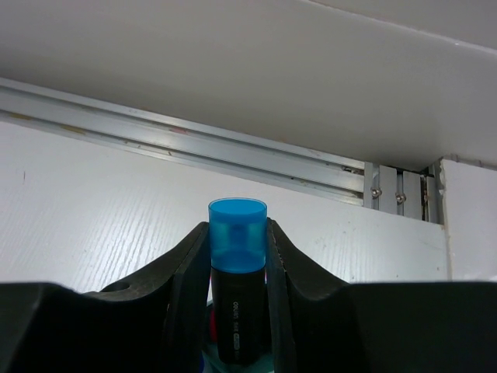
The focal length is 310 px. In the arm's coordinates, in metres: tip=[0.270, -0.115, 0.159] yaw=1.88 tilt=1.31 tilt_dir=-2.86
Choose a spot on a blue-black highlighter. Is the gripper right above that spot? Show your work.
Blue-black highlighter: at (237, 219)
Spot straight below the gripper: (239, 228)
Offset right in the image ≈ -0.002 m
Offset up in the image ≈ -0.004 m
Image right, in the arm's axes = (cos(yaw), sin(yaw)) = (cos(1.88), sin(1.88)) = (-0.304, 0.953)
Image up, in the arm's axes = (-sin(yaw), cos(yaw)) = (-0.953, -0.304)
Move = offset right × image right + offset up × image up = -0.002 × (-0.304, 0.953) + (-0.004) × (-0.953, -0.304) = (0.004, -0.001) m
Goal = tip + move = (0.270, -0.115) + (0.004, -0.001) = (0.274, -0.116) m
Distance to move = √(0.004² + (-0.001)²) = 0.004 m
Lined up (within 0.02 m)? 0.004 < 0.02, so yes
